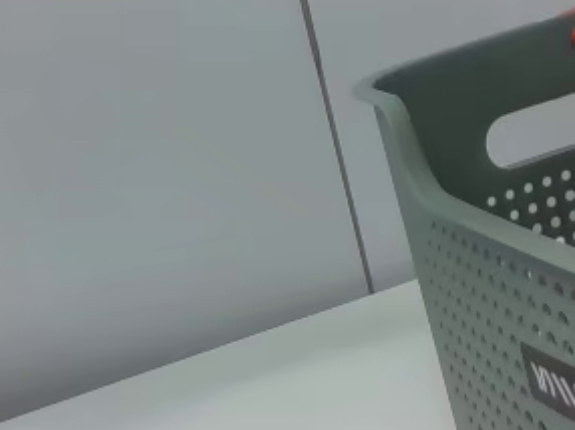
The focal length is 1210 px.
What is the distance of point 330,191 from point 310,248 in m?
0.04

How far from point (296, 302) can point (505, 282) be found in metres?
0.42

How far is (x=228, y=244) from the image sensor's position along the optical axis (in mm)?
822

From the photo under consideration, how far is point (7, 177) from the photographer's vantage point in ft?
2.53

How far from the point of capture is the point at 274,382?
0.73 meters

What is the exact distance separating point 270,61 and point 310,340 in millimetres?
185

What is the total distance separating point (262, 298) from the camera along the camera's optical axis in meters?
0.84

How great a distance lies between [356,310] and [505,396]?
1.102 ft

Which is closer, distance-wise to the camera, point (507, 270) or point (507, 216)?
point (507, 270)

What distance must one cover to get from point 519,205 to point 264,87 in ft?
0.87

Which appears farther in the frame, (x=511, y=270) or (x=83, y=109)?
(x=83, y=109)

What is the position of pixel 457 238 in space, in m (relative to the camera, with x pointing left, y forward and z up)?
(-0.064, 0.465, -0.009)

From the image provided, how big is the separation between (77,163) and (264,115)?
12.8 cm

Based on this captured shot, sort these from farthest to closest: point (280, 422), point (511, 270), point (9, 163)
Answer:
point (9, 163), point (280, 422), point (511, 270)

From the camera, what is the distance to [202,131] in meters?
0.80

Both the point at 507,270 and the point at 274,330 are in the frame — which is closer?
the point at 507,270

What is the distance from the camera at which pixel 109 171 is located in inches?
31.03

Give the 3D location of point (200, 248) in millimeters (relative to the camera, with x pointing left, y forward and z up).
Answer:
(59, 817, -22)

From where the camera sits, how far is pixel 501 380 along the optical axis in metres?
0.47

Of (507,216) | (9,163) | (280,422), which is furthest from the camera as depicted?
(9,163)

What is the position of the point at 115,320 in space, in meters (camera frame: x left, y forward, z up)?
(0.115, 0.812, -0.071)

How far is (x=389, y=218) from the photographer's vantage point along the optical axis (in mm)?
850

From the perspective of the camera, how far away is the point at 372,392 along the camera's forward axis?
0.68 metres
